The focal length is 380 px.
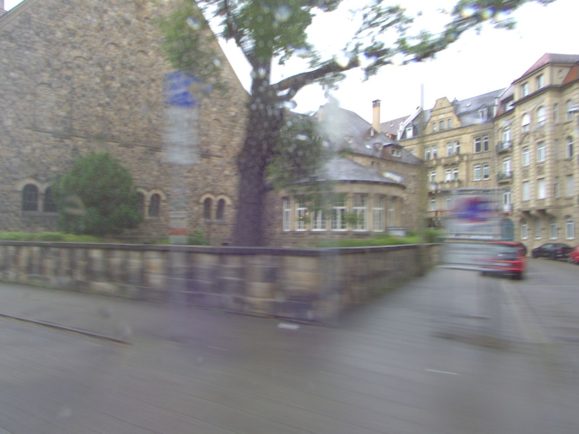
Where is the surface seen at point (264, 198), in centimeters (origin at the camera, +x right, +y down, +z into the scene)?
(-80, -56, 1199)

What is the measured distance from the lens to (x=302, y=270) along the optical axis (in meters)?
5.95

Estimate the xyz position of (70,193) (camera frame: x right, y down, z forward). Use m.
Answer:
(-11.02, -1.14, 18.39)

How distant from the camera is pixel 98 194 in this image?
18707mm

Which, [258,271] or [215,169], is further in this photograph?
[215,169]

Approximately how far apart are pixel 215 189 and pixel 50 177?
401 inches

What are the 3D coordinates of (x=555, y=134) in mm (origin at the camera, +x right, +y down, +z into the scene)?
(26681, -7961, 41233)

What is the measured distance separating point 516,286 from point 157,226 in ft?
62.0

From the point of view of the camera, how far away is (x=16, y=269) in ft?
31.5

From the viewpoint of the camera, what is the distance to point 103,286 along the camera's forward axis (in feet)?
26.4

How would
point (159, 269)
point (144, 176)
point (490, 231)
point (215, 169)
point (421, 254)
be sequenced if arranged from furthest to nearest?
1. point (215, 169)
2. point (144, 176)
3. point (421, 254)
4. point (159, 269)
5. point (490, 231)

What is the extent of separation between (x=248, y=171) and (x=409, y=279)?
6573 mm

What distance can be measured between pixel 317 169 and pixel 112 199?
11891mm

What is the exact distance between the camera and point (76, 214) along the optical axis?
61.1ft

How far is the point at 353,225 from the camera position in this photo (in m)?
11.5

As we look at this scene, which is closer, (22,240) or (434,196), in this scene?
(22,240)

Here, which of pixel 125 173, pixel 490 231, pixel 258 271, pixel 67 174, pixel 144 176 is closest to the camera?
pixel 490 231

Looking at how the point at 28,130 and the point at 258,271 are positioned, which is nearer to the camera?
the point at 258,271

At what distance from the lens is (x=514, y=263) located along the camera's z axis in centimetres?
1687

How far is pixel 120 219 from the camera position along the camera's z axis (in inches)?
769

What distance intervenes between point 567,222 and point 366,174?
2573 centimetres

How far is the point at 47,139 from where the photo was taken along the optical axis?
1973cm

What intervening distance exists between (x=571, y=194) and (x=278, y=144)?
131 feet
